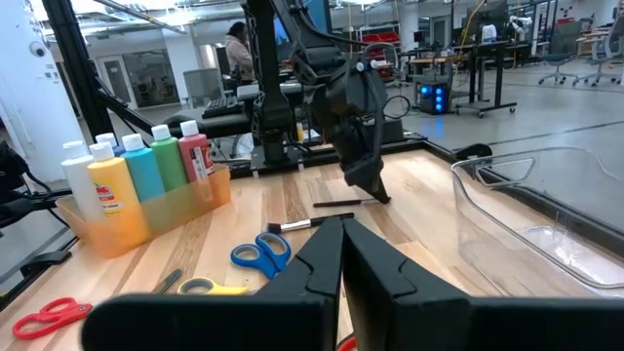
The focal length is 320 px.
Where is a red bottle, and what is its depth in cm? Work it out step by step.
Location: (193, 142)
Endpoints: (188, 120), (201, 179)
Apparent span = sqrt((201 - 188)^2 + (179 - 120)^2) = 60 px
Actual span: about 10.5 cm
Distance from the camera = focal length * actual span / apparent span = 320 * 10.5 / 60 = 56.0 cm
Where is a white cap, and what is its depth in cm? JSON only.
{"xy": [133, 140], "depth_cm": 50.3}
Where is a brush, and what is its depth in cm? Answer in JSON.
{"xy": [278, 228], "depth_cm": 48.0}
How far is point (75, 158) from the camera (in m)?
0.50
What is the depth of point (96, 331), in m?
0.04
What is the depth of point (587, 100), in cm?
441.3
